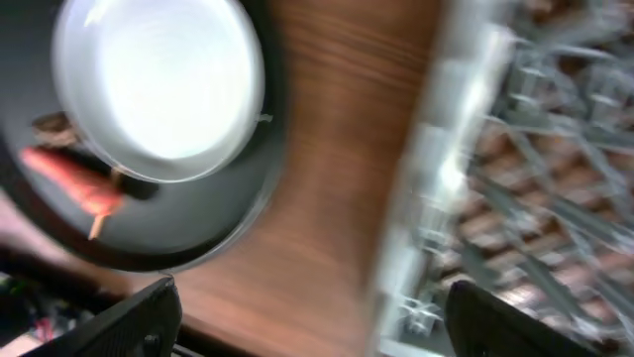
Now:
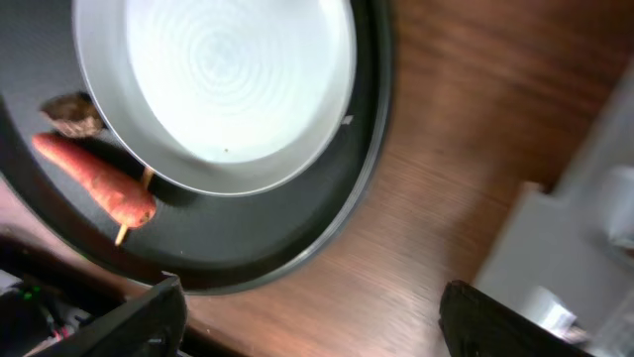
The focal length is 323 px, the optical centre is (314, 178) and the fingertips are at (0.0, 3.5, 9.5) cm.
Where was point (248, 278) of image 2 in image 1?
[197, 255]
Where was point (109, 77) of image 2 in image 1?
[81, 97]
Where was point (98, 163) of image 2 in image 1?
[74, 164]
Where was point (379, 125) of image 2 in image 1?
[285, 118]
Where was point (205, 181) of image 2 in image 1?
[161, 173]
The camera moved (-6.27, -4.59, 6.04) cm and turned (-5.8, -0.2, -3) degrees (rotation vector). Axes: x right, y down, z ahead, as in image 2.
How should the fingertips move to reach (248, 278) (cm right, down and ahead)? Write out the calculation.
In image 1: (197, 255)
Lens distortion: small
Without the rotation = (197, 255) rotated by (5.8, 0.2, 3) degrees = (197, 215)
Parallax in y = 215 - 278 = -63 px
Pixels from centre = 215 - 178 = 37 px
Depth = (focal length × move down - pixels from centre × move ahead) / parallax = (323 × (-4.59) - 37 × 6.04) / (-63) = (-1482.57 - 223.48) / (-63) = -1706.05 / (-63) = 27.1 cm
Right of the camera = (x - centre x) × depth / focal length = (248 - 314) × 27.1 / 323 = -5.5 cm
Down from the camera = (y - centre y) × depth / focal length = (278 - 178) × 27.1 / 323 = 8.4 cm
Offset = (right, down, depth) - fingertips = (-5.5, 8.4, 27.1) - (0.0, 3.5, 9.5) = (-5.5, 4.9, 17.6) cm
If I closed now, would that point be between the fingertips? no
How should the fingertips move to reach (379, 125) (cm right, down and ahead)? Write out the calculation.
In image 1: (285, 118)
Lens distortion: small
Without the rotation = (285, 118) rotated by (5.8, 0.2, 3) degrees = (290, 82)
Parallax in x = 290 - 379 = -89 px
Pixels from centre = 290 - 314 = -24 px
Depth = (focal length × move right - pixels from centre × move ahead) / parallax = (323 × (-6.27) - (-24) × 6.04) / (-89) = (-2025.21 - (-144.96)) / (-89) = -1880.25 / (-89) = 21.1 cm
Right of the camera = (x - centre x) × depth / focal length = (379 - 314) × 21.1 / 323 = 4.2 cm
Down from the camera = (y - centre y) × depth / focal length = (125 - 178) × 21.1 / 323 = -3.5 cm
Offset = (right, down, depth) - fingertips = (4.2, -3.5, 21.1) - (0.0, 3.5, 9.5) = (4.2, -7.0, 11.6) cm
If I closed now, would that point be between the fingertips? no
